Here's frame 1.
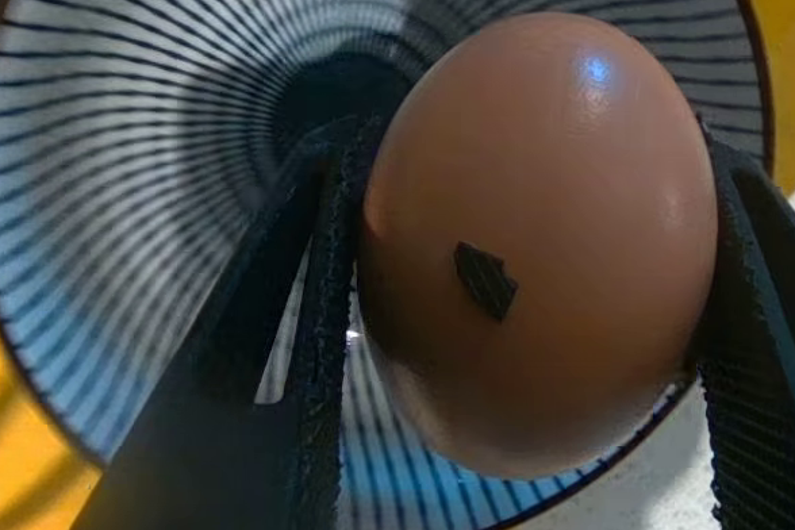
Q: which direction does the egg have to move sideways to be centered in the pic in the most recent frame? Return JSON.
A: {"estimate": "left"}
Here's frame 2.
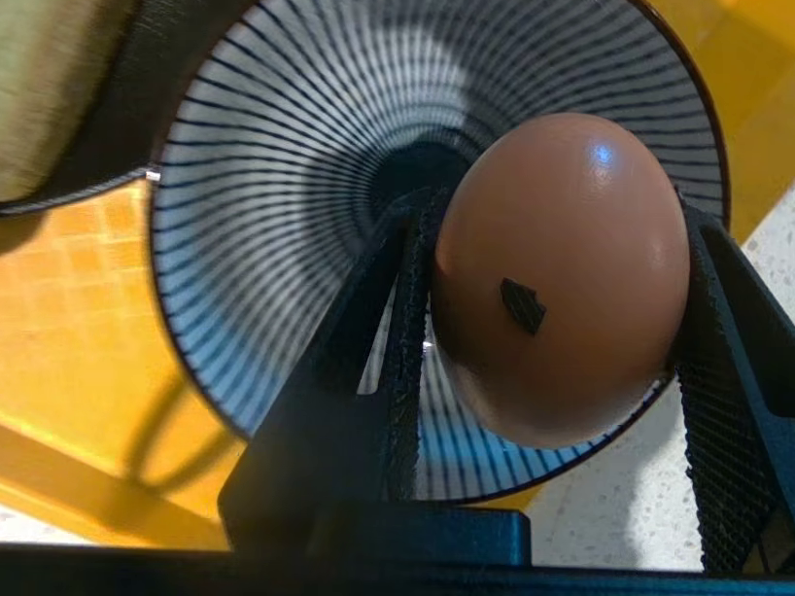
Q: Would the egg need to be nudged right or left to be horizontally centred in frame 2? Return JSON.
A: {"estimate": "left"}
